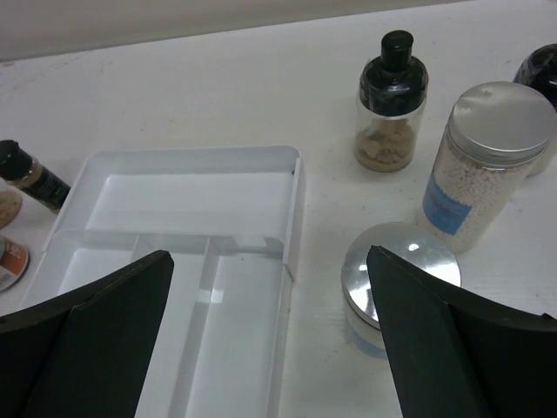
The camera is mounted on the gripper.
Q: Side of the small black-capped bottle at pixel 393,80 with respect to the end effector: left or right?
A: right
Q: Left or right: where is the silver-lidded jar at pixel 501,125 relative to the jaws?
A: right
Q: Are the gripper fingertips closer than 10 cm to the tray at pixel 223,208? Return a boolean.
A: false
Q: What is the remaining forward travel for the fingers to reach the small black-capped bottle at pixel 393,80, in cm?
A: ~18.8 cm
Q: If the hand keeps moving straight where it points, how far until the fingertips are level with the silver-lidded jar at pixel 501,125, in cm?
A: ~8.8 cm
